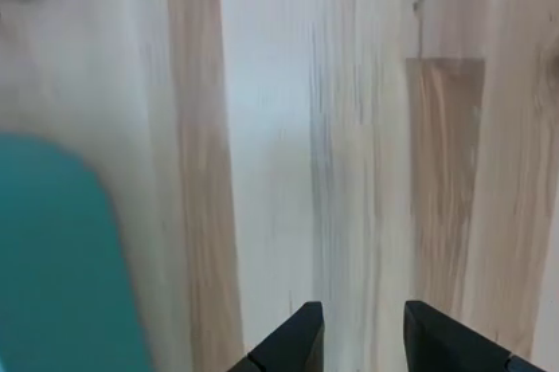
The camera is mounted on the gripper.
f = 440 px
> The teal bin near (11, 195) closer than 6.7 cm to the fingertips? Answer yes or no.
no
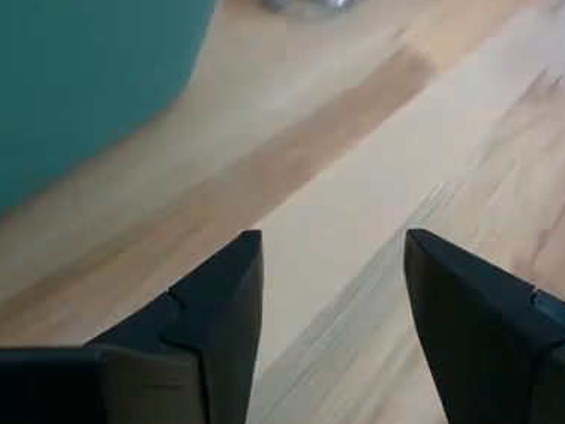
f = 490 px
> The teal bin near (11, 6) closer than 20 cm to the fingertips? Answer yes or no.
yes
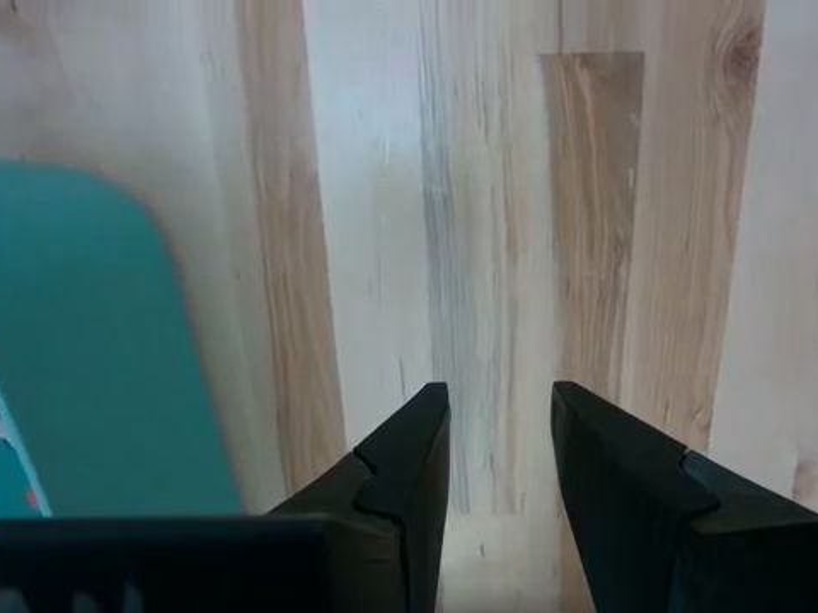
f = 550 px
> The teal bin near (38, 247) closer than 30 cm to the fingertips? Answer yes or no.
yes
